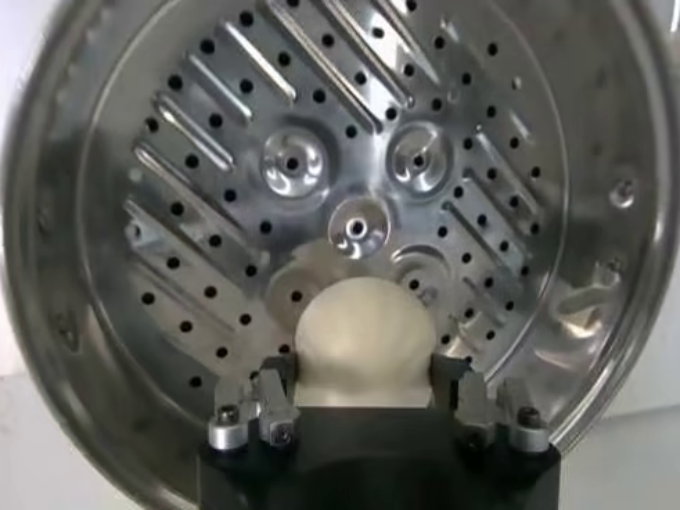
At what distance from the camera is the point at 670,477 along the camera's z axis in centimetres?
47.0

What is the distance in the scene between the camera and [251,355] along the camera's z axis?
25.6cm

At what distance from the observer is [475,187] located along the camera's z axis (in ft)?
0.889

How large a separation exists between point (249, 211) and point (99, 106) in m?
0.082

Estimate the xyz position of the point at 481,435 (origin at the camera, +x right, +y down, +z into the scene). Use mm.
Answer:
(45, 58, 144)

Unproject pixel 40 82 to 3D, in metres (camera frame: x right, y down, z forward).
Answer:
(-0.096, -0.055, 0.145)

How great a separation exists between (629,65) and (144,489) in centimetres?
28.6

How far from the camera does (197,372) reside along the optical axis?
0.248 m

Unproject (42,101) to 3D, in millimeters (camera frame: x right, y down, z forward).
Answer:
(-97, -50, 147)

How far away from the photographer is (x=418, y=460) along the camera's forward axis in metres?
0.136

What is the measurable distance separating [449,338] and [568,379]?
71mm

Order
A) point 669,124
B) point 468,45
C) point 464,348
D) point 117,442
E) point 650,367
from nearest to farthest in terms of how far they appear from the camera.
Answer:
point 117,442 < point 669,124 < point 468,45 < point 464,348 < point 650,367

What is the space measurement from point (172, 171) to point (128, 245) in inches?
1.67

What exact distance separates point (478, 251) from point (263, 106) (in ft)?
0.507

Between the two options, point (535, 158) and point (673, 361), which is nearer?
point (535, 158)

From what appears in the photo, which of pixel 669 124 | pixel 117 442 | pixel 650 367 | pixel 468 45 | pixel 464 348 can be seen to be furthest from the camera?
pixel 650 367

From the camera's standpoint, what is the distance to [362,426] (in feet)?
0.502

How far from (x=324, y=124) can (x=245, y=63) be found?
4.8cm

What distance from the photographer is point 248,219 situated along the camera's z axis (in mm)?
238

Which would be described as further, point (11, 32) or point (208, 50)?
point (11, 32)

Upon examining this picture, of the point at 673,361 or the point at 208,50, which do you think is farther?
the point at 673,361

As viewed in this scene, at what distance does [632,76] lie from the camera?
0.214m

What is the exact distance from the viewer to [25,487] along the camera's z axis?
39.0cm
